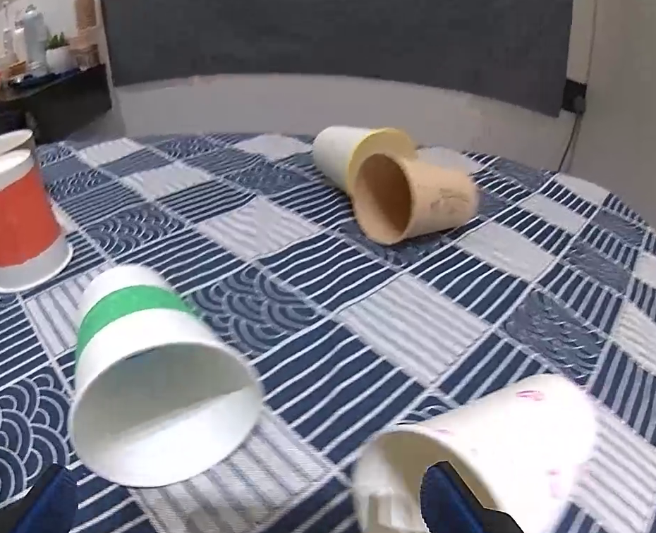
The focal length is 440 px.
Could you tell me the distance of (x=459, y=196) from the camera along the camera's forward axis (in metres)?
0.336

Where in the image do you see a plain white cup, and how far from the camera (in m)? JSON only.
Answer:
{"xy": [478, 478], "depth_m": 0.101}

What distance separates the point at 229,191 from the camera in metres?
0.402

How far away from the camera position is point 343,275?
0.975 feet

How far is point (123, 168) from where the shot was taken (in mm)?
451

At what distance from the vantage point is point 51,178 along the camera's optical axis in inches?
17.35

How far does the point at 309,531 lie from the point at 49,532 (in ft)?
0.357

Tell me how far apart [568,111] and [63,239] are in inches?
46.27

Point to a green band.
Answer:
(132, 308)

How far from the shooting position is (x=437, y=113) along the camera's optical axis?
102.9 centimetres

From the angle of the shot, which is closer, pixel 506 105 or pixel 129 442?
pixel 129 442

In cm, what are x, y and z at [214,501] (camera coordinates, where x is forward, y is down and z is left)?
(15.5, 9.6, 4.4)

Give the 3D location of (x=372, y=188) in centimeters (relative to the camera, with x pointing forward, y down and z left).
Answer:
(35.6, -6.5, -3.7)

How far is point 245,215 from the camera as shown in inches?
14.13

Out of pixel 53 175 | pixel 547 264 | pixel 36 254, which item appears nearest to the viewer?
pixel 36 254

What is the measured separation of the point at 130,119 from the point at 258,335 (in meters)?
1.042

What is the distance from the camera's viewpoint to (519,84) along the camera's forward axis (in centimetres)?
96.6

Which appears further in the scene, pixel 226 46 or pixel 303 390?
pixel 226 46

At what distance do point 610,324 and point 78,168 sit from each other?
0.572 metres
